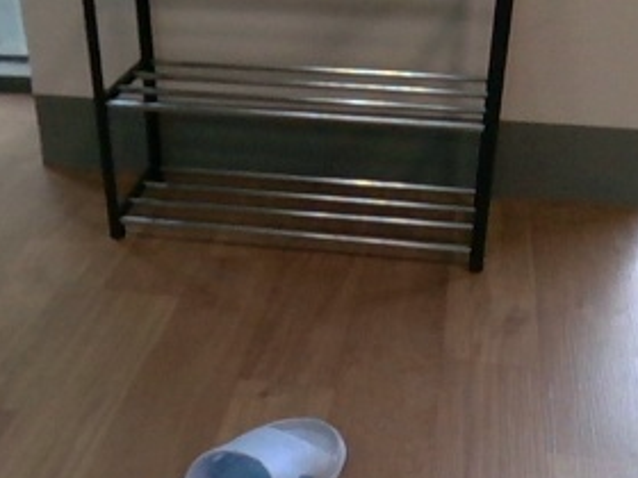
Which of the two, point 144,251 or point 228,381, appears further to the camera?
point 144,251

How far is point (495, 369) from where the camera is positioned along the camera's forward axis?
3.278 feet

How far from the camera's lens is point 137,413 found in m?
0.916

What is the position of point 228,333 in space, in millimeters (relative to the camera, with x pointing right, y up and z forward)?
(-105, -111, 1051)

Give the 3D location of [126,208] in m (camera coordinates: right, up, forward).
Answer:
(-0.282, 0.044, 1.331)

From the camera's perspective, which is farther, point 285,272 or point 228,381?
point 285,272

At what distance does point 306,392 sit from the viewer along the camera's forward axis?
0.955 m

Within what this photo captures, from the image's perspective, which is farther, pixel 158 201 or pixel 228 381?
pixel 158 201

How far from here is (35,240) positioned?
1.248 m

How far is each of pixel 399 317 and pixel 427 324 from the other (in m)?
0.035

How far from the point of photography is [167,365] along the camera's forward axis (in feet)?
3.251

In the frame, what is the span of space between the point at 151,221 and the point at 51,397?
1.267ft

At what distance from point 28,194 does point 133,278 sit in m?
0.319

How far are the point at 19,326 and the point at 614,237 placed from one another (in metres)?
0.809

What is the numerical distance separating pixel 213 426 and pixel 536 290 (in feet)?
1.558

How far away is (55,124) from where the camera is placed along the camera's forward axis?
1428 mm

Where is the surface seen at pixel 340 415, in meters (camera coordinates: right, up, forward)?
(0.022, -0.181, 0.919)

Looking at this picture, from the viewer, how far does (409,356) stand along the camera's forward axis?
1020mm

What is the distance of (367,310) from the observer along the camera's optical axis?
1.105 m

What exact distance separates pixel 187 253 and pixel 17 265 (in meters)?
0.225

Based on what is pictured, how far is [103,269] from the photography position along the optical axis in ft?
3.878
